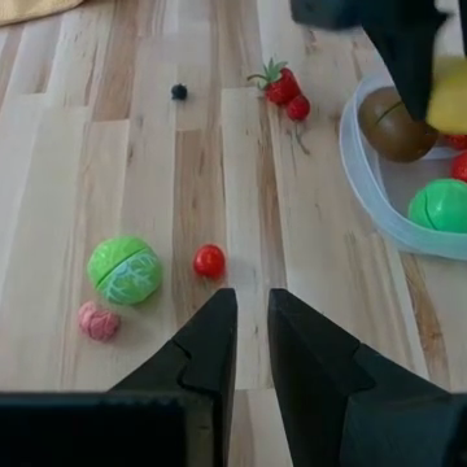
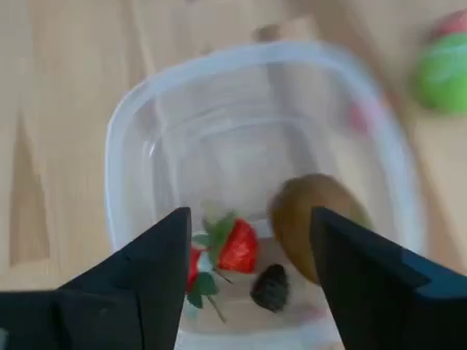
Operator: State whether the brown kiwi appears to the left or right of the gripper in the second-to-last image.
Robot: right
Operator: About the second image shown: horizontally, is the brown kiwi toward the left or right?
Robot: right
